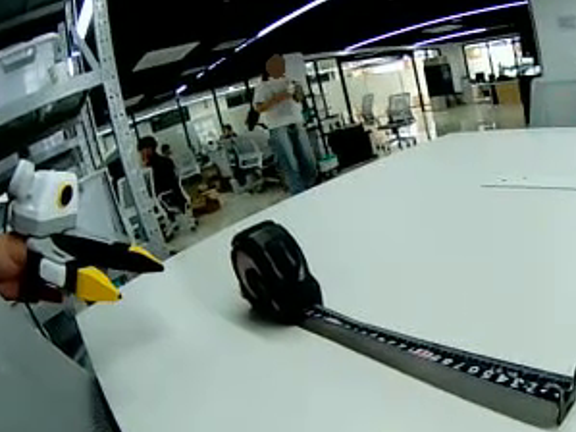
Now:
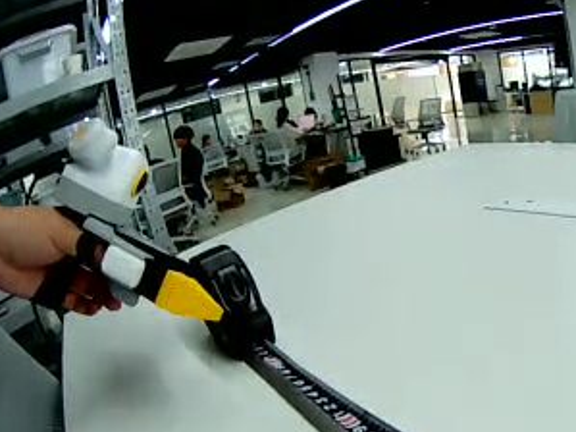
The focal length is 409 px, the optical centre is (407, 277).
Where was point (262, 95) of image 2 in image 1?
[230, 100]
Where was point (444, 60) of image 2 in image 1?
[409, 55]
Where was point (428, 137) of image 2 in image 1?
[399, 132]
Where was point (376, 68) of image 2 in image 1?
[342, 66]
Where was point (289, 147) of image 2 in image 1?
[262, 149]
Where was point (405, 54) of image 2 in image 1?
[370, 52]
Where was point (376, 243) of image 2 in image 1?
[390, 221]
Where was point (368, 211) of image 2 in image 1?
[371, 196]
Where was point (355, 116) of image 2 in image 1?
[324, 115]
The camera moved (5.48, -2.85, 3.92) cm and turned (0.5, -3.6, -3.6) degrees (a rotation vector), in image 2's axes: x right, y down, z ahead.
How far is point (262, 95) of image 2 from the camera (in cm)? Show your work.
Same point in image 1: (230, 100)
Lens distortion: too large to triangulate
Estimated depth ≈ 519.0 cm
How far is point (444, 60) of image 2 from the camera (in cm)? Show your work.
Same point in image 1: (409, 55)
Lens distortion: too large to triangulate
Estimated depth ≈ 500.7 cm
